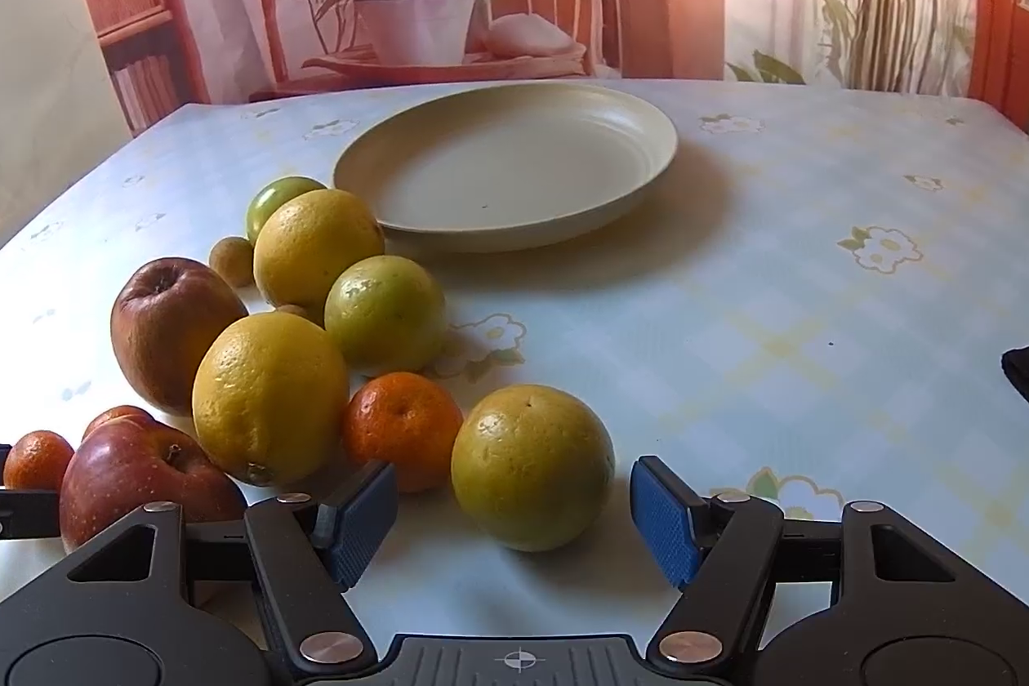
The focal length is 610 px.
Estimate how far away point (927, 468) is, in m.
0.170
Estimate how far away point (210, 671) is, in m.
0.049
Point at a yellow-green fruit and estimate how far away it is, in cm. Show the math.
Location: (533, 453)
Opposite edges: (472, 409), (592, 520)
Size in pixels = sqrt((592 - 472)**2 + (520 - 409)**2) = 163 px
Physical size ~ 4.5 cm
Distance from the camera = focal length * physical size / size in pixels = 610 * 4.5 / 163 = 16.8 cm
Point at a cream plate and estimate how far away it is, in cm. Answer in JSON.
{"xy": [515, 166], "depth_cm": 35.3}
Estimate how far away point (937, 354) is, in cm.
20.6
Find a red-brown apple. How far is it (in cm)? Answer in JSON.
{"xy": [130, 464], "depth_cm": 14.2}
